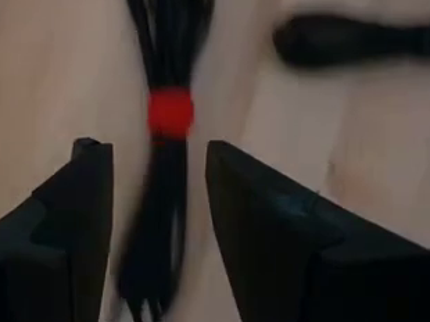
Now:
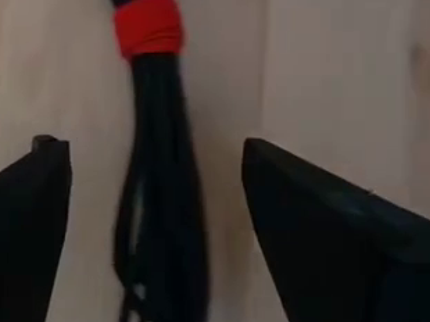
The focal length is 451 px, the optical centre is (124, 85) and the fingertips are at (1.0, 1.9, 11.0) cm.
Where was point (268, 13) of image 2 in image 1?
[247, 120]
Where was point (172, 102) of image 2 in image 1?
[179, 170]
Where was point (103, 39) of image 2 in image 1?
[133, 116]
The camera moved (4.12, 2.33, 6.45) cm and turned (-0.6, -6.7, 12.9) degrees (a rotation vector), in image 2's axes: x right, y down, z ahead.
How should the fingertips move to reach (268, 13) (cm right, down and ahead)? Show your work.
In image 1: (247, 120)
Lens distortion: small
Without the rotation = (247, 120) rotated by (0.6, 6.7, -12.9) degrees = (310, 81)
Disparity in y = 81 - 13 = 68 px
Pixels from centre = 81 - 85 = -4 px
Depth = (focal length * move down - pixels from centre * move ahead) / disparity = (451 * 2.33 - (-4) * 6.45) / 68 = (1050.83 - (-25.8)) / 68 = 1076.63 / 68 = 15.8 cm
Right of the camera = (x - centre x) * depth / focal length = (268 - 124) * 15.8 / 451 = 5.0 cm
Down from the camera = (y - centre y) * depth / focal length = (13 - 85) * 15.8 / 451 = -2.5 cm
Offset = (right, down, depth) - fingertips = (5.0, -2.5, 15.8) - (1.0, 1.9, 11.0) = (4.0, -4.4, 4.8) cm
Between the fingers? no
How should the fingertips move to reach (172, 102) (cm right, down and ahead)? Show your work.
In image 1: (179, 170)
Lens distortion: small
Without the rotation = (179, 170) rotated by (0.6, 6.7, -12.9) degrees = (251, 146)
Disparity in x = 251 - 172 = 79 px
Pixels from centre = 251 - 124 = 127 px
Depth = (focal length * move right - pixels from centre * move ahead) / disparity = (451 * 4.12 - 127 * 6.45) / 79 = (1858.12 - 819.15) / 79 = 1038.97 / 79 = 13.2 cm
Right of the camera = (x - centre x) * depth / focal length = (172 - 124) * 13.2 / 451 = 1.4 cm
Down from the camera = (y - centre y) * depth / focal length = (102 - 85) * 13.2 / 451 = 0.5 cm
Offset = (right, down, depth) - fingertips = (1.4, 0.5, 13.2) - (1.0, 1.9, 11.0) = (0.4, -1.4, 2.2) cm
Between the fingers? no
